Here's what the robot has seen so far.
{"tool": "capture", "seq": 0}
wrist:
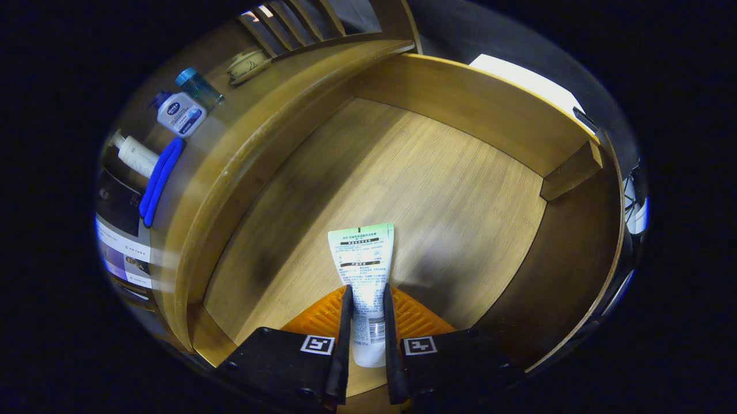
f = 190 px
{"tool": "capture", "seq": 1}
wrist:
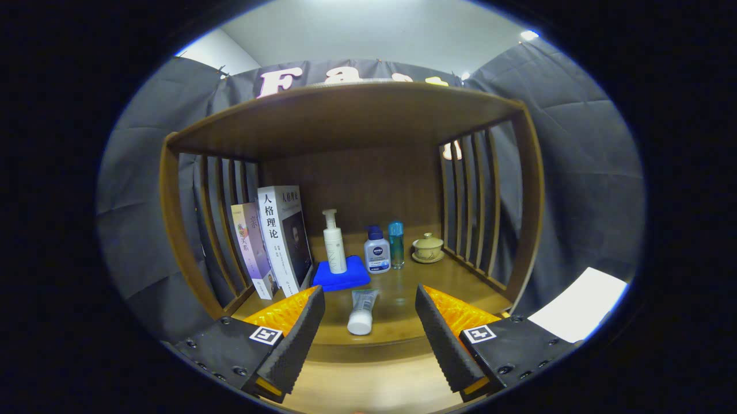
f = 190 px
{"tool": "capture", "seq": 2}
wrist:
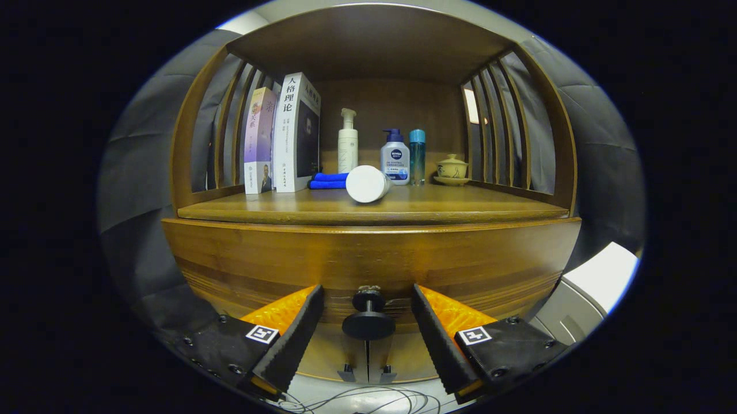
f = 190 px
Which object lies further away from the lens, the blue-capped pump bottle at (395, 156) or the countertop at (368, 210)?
the blue-capped pump bottle
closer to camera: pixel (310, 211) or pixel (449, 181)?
pixel (310, 211)
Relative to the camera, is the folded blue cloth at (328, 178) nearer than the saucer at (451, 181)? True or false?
true
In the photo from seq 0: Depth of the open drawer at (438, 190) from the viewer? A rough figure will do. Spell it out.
seventeen centimetres
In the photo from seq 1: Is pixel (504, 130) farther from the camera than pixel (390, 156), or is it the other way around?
pixel (504, 130)
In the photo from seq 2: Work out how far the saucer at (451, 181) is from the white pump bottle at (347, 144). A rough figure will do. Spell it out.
twenty-four centimetres
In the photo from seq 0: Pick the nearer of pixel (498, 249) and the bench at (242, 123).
the bench at (242, 123)
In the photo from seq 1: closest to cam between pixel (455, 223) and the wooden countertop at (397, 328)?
the wooden countertop at (397, 328)
